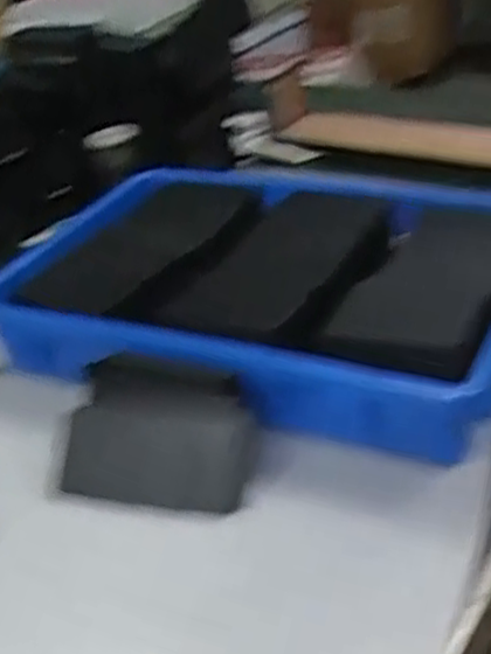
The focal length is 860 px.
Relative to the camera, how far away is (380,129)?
0.856m

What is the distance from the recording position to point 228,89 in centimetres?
88.6

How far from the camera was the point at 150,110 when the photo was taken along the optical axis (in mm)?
855

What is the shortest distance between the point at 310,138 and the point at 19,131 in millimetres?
282

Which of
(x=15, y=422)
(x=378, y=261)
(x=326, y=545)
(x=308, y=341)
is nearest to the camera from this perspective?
(x=326, y=545)

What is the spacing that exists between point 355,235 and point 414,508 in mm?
247

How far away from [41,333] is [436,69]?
2481 mm

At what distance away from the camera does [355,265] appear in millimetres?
638

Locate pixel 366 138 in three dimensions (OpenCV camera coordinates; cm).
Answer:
(11.8, -18.3, 85.8)

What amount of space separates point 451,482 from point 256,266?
0.811 feet

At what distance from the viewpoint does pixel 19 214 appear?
0.822 m

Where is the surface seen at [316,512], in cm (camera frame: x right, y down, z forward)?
(3.9, 10.3, 47.3)

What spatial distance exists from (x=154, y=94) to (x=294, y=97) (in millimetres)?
141

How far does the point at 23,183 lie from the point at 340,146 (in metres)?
0.307

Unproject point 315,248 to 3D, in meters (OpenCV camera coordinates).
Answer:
(0.052, -0.058, 0.653)

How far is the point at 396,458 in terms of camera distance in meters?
0.491

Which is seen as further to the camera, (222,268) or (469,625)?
(222,268)

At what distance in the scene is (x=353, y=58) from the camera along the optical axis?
42.16 inches

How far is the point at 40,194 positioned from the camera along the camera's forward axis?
32.57 inches

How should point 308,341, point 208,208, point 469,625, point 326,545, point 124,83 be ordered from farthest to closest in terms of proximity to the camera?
point 124,83 → point 208,208 → point 308,341 → point 326,545 → point 469,625

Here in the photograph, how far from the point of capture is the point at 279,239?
65.8 centimetres

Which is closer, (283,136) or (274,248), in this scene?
(274,248)
